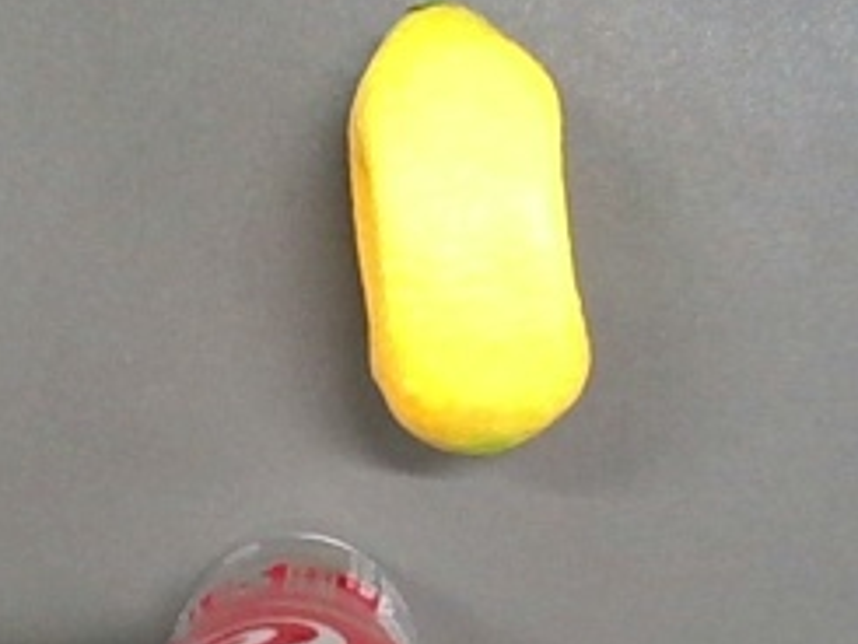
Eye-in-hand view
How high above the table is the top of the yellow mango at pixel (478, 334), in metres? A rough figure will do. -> Measured up from the table, the highest point of the yellow mango at pixel (478, 334) is at 0.05 metres.
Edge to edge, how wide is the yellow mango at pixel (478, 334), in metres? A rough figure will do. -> The breadth of the yellow mango at pixel (478, 334) is about 0.04 metres.
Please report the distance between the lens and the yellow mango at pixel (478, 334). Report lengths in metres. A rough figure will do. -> The yellow mango at pixel (478, 334) sits 0.25 metres from the camera.
